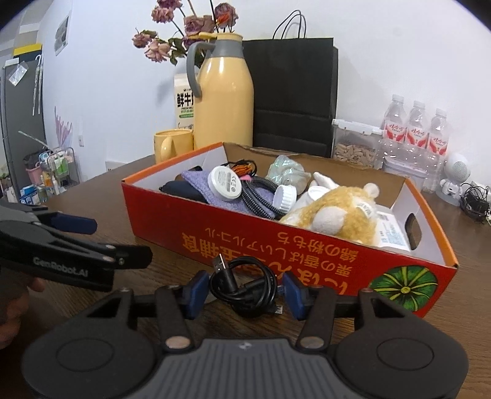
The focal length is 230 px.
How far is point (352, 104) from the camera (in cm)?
50.7
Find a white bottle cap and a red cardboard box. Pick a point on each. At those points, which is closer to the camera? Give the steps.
White bottle cap: at (224, 182), depth ~ 23.9 cm
Red cardboard box: at (196, 230), depth ~ 19.8 cm
Depths: 19.8 < 23.9
Answer: red cardboard box
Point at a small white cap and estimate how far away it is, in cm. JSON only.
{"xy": [285, 194], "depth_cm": 26.9}
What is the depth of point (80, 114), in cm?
112.6
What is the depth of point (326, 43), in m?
0.367
